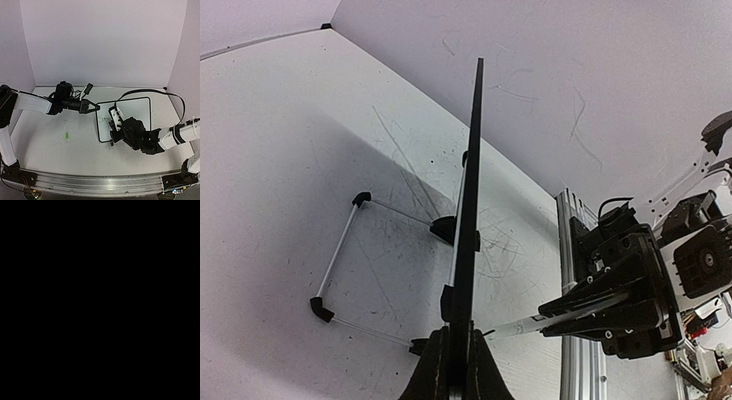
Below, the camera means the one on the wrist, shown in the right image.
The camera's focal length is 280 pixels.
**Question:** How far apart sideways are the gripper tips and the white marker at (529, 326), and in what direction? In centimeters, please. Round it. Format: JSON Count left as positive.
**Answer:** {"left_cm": -4}

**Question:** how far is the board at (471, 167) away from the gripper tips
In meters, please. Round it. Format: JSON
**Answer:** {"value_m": 0.07}

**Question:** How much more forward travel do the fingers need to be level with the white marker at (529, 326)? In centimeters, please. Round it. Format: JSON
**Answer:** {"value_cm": 4}

